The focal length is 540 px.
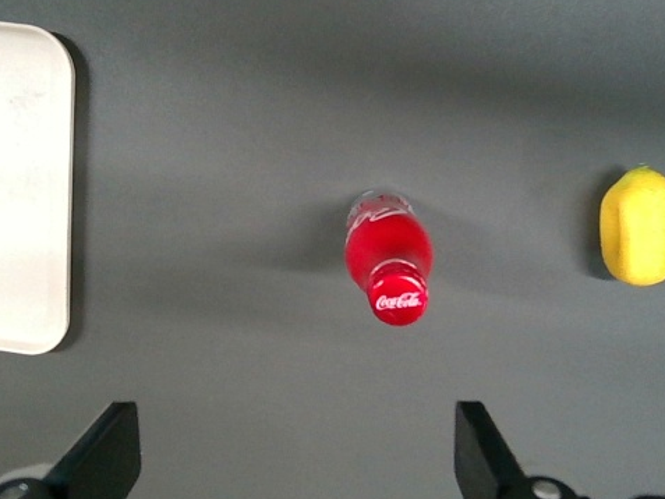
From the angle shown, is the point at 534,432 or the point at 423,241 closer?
the point at 423,241

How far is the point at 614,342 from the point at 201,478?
14.70 inches

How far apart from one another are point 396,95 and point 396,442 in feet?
0.956

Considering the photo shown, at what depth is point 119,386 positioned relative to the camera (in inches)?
18.39

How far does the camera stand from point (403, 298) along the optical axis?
0.245 m

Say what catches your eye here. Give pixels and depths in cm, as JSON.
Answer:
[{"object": "coke bottle", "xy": [385, 258], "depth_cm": 26.6}]

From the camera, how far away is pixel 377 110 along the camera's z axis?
0.404 metres

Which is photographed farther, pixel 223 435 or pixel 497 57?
pixel 223 435

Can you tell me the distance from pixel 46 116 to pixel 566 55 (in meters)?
0.399

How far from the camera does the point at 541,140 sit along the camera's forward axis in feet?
1.331

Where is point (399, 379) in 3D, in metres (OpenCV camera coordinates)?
(0.056, 0.109, 0.457)

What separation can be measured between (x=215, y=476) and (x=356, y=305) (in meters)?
0.204

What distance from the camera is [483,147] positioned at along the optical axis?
408 mm

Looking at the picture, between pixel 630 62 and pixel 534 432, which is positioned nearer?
pixel 630 62

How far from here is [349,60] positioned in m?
0.396

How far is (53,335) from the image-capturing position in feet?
1.489

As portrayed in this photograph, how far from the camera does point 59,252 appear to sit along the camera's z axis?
0.436m

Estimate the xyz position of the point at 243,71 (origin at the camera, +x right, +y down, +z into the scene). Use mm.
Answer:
(-68, -135, 400)
